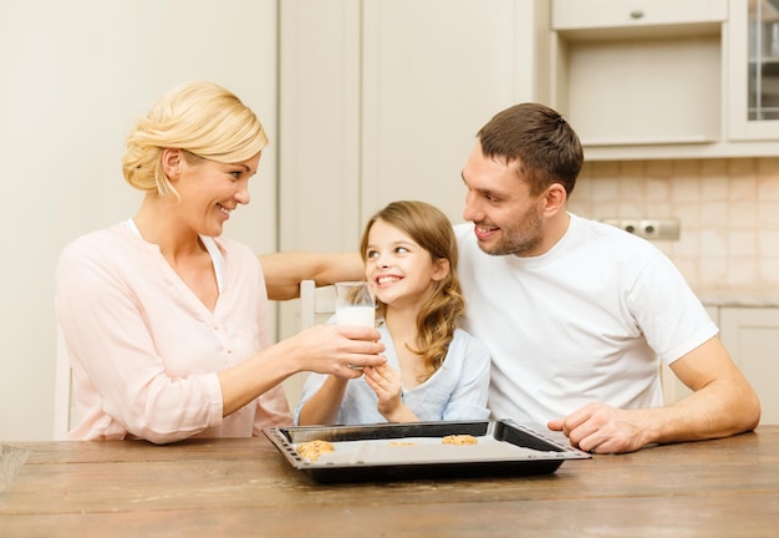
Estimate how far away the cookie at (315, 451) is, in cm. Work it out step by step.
Edges: (296, 452), (334, 447)
Actual size: about 5.8 cm
Size in the image = sqrt((334 - 296)^2 + (452 - 447)^2) = 38 px
Focal length: about 980 px
Distance from the camera = focal length * actual size / size in the image = 980 * 5.8 / 38 = 149.6 cm
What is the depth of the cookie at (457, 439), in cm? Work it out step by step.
Edges: (441, 439), (478, 440)
Actual size: about 5.9 cm
Size in the image = sqrt((478 - 441)^2 + (440 - 439)^2) = 37 px
Distance from the camera = focal length * actual size / size in the image = 980 * 5.9 / 37 = 156.3 cm
